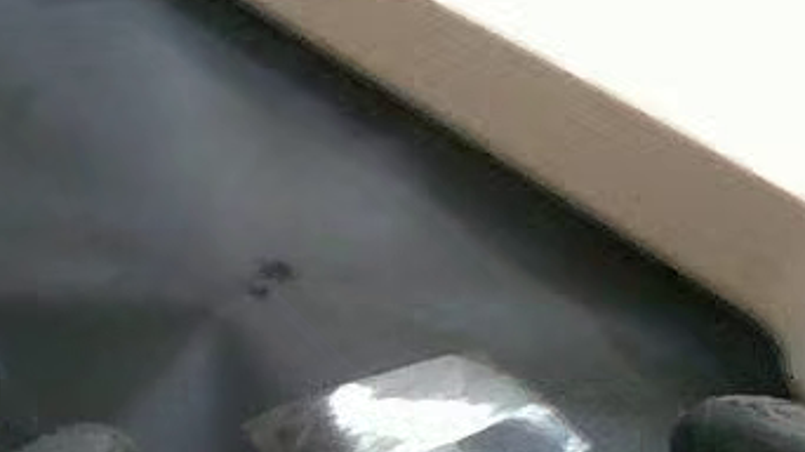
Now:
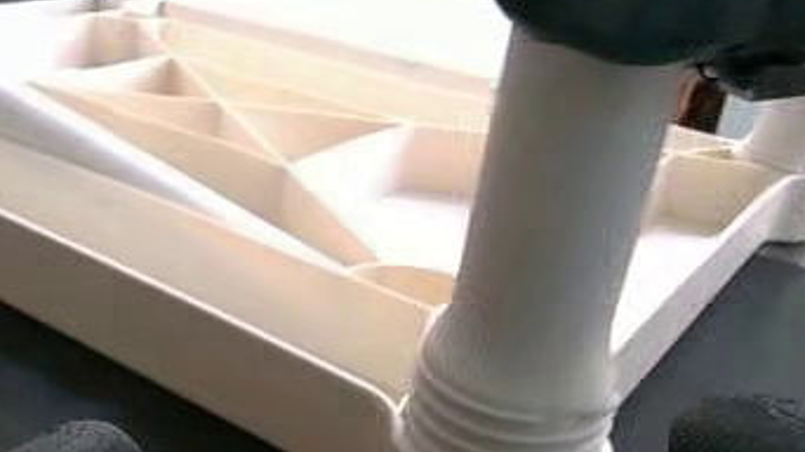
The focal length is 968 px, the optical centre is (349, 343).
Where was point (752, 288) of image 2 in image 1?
out of view
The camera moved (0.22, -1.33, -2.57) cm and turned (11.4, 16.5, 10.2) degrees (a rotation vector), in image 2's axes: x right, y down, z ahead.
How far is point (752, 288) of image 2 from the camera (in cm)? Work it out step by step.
Same point in image 1: out of view, so can't triangulate
Estimated depth ~ 44.9 cm
